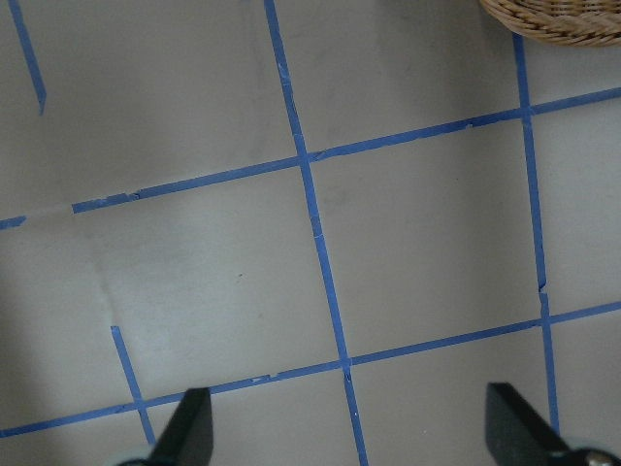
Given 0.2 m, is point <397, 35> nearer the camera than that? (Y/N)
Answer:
N
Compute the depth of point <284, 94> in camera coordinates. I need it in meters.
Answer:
roughly 0.457 m
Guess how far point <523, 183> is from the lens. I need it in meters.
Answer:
roughly 0.484 m
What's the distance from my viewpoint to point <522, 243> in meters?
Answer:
roughly 0.498 m
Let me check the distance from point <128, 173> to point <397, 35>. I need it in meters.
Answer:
roughly 0.307 m
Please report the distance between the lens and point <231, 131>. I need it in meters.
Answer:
roughly 0.463 m
